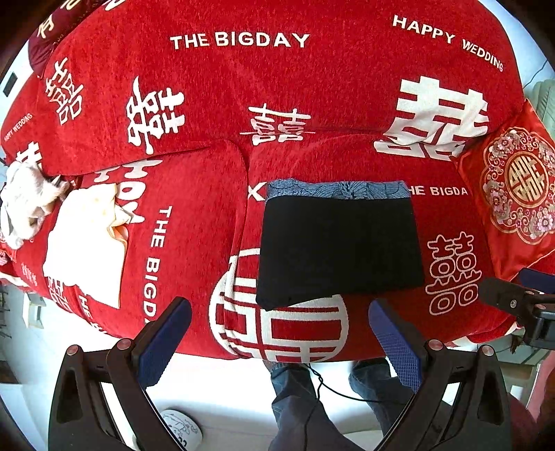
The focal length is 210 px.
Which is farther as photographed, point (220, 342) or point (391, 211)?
point (220, 342)

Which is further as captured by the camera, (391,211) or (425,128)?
(425,128)

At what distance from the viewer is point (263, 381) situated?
0.725 m

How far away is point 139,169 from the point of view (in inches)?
20.19

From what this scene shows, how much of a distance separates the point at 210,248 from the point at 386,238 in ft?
1.074

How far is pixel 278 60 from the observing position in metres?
0.339

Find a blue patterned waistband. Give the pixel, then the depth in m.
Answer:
(336, 190), 0.352 m

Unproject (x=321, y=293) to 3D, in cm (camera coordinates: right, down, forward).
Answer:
(6.3, 8.5, 30.6)

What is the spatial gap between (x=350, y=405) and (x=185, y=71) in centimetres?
124.8

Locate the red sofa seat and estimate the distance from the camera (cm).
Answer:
[194, 243], 41.6 cm

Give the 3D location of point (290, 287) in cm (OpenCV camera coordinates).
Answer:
(1.8, 7.5, 30.7)

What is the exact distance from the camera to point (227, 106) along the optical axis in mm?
434

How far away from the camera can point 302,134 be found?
1.712ft

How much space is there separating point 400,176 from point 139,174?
0.694 m

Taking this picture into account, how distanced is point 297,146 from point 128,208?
0.461m

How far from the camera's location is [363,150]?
0.473m

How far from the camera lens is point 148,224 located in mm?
428

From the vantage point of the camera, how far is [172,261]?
0.398 metres

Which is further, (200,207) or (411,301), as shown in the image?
(200,207)

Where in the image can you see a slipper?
(180, 426)
